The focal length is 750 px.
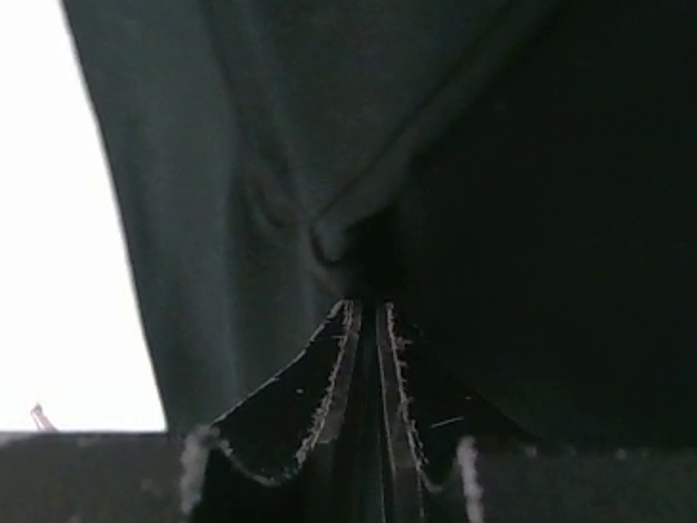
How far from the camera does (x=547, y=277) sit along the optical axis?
149 millimetres

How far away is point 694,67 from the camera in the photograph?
0.401 feet

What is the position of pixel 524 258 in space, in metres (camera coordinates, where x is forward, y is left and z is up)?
(0.151, -0.035, 0.001)

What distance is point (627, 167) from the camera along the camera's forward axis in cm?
13.4

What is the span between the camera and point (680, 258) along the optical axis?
0.434ft

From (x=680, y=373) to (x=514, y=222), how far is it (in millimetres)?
43

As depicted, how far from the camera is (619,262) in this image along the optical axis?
0.140 metres

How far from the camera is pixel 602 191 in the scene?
0.138 meters

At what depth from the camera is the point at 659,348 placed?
140 mm

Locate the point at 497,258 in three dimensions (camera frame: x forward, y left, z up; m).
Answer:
(0.155, -0.031, 0.001)

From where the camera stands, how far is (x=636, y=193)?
0.134m

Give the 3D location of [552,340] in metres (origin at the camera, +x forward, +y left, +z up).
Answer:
(0.153, -0.042, -0.016)

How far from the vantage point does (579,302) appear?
5.78 inches
